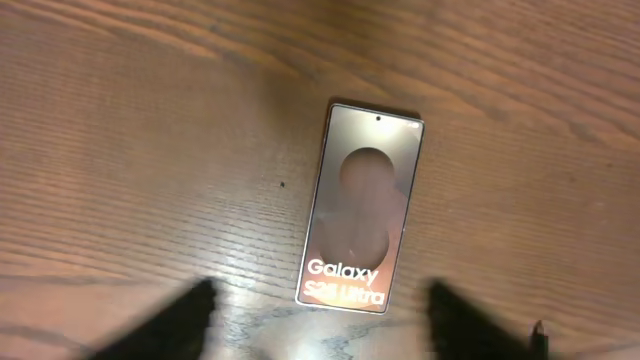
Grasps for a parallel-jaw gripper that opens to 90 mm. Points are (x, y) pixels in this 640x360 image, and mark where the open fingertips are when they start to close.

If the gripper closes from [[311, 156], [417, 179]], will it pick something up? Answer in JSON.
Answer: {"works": true}

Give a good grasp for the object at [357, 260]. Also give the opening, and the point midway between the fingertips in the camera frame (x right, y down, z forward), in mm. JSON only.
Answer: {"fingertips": [[303, 205], [409, 222]], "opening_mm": 90, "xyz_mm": [28, 28, 267]}

